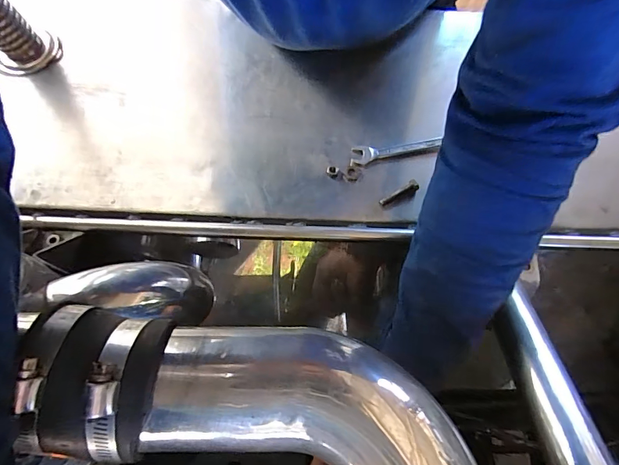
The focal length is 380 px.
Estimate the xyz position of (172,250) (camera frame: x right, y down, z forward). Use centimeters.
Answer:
(-17.2, 2.3, 48.7)

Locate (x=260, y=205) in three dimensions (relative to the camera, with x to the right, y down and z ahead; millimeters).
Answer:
(-51, -28, 403)

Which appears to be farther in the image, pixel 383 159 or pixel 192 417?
pixel 383 159

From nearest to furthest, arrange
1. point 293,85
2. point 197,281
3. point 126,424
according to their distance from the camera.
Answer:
point 126,424 → point 197,281 → point 293,85

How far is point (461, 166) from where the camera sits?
0.947 ft

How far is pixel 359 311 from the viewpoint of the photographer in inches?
21.12

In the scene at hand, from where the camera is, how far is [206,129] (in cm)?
43.9

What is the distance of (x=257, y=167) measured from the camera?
42.1 cm

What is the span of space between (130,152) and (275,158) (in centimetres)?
15.8

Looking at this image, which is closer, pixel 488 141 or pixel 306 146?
pixel 488 141

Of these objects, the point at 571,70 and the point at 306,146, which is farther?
the point at 306,146

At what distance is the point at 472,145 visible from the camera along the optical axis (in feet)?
0.923

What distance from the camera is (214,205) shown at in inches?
15.95

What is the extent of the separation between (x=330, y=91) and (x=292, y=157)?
102mm

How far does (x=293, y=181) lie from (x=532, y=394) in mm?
287

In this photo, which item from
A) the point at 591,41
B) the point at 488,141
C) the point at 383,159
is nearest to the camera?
the point at 591,41

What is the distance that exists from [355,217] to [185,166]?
0.194 metres

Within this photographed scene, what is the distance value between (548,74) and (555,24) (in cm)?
2.9

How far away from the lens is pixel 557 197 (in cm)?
26.6

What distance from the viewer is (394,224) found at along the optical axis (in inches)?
15.34

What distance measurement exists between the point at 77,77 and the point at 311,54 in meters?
0.300

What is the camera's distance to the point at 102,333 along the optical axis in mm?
195

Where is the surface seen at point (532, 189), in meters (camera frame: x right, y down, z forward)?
(0.155, -0.030, 0.259)
